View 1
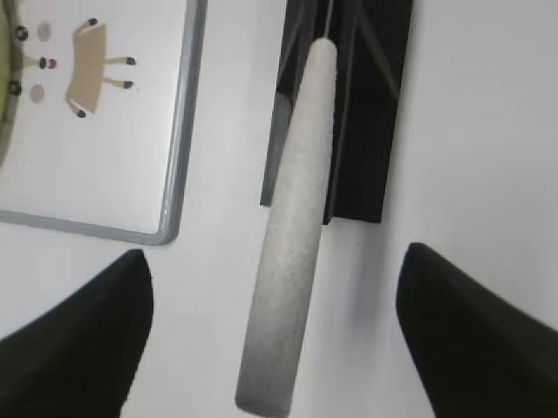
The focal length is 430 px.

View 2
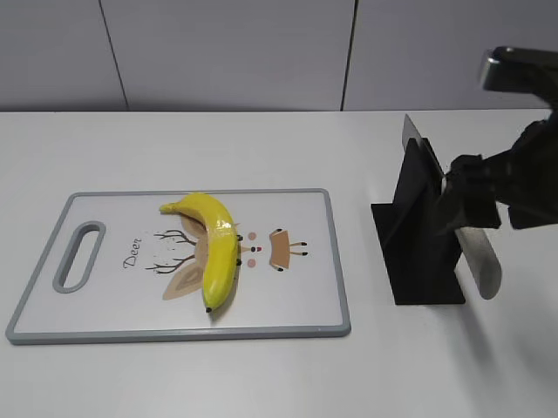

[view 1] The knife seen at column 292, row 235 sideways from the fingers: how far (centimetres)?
right 0.5
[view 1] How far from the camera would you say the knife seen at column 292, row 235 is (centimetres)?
13.3
